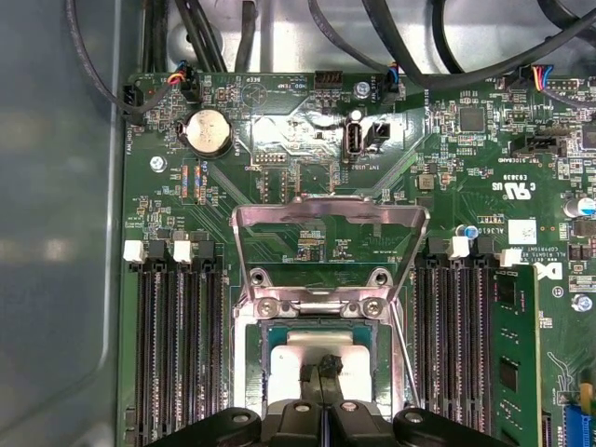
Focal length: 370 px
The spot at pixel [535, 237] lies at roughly 17.0 cm from the camera.
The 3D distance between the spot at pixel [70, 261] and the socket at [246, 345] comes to 7.9 cm.
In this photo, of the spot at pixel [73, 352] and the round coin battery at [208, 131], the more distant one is the round coin battery at [208, 131].
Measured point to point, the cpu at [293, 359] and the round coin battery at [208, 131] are 10.7 cm apart.
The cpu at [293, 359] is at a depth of 15.8 cm.
